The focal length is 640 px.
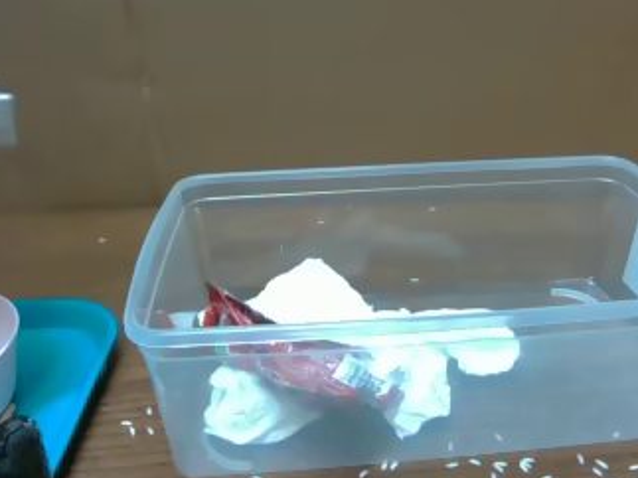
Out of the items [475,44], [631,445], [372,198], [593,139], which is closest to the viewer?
[631,445]

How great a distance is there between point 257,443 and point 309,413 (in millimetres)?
32

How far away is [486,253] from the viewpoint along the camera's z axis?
0.471 meters

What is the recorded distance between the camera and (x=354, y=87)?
1.939 ft

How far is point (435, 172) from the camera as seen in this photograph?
0.440m

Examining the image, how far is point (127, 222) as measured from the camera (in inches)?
24.31

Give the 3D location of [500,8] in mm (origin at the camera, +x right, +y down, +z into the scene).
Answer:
(162, -205, 555)

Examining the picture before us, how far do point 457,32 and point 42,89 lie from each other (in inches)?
15.01

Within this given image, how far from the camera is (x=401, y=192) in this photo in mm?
444

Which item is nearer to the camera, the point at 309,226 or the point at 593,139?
the point at 309,226

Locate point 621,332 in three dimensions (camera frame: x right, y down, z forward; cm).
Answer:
(14.3, 4.4, 29.7)

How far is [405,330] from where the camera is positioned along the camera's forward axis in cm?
28.3

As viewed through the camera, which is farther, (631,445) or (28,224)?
(28,224)

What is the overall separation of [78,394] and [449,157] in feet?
1.303

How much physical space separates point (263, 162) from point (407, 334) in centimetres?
37.4

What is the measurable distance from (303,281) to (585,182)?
21.2 cm

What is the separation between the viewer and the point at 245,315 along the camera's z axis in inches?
15.70

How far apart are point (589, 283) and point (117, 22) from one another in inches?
17.76

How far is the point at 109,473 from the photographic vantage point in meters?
0.341

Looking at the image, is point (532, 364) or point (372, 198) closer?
point (532, 364)

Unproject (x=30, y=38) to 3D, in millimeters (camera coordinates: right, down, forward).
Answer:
(-254, -177, 570)

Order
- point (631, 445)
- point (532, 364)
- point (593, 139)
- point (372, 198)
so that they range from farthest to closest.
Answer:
1. point (593, 139)
2. point (372, 198)
3. point (631, 445)
4. point (532, 364)

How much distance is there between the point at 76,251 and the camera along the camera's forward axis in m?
0.567
